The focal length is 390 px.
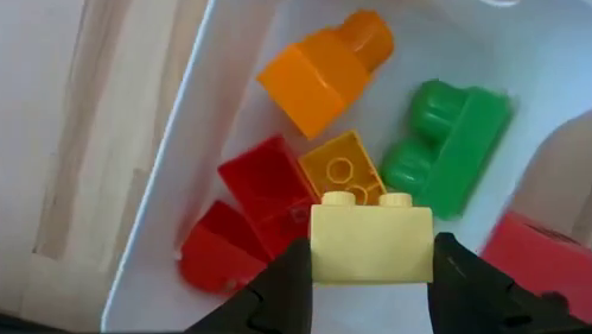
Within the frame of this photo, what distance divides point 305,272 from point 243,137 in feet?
0.451

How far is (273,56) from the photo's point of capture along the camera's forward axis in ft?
0.669

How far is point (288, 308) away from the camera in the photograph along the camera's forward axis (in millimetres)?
68

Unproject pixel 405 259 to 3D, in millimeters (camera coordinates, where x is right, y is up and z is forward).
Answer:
(27, -23, 93)

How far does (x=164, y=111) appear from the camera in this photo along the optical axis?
0.215m

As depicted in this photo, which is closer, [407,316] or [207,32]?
[207,32]

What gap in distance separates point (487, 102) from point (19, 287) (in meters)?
0.280

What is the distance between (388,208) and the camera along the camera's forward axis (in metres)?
0.096

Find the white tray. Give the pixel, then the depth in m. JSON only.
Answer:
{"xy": [562, 38], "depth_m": 0.137}

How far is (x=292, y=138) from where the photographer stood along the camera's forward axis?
0.209 metres

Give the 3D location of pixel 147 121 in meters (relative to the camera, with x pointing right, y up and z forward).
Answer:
(-0.080, 0.024, 0.216)

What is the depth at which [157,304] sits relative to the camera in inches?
7.43

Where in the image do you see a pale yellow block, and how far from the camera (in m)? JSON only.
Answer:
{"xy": [371, 243], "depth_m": 0.095}

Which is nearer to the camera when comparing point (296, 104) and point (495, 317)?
point (495, 317)

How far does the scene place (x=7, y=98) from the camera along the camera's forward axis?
0.713 ft

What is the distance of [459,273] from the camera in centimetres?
7.5

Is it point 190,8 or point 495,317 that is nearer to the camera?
point 495,317

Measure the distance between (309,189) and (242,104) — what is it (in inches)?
2.55
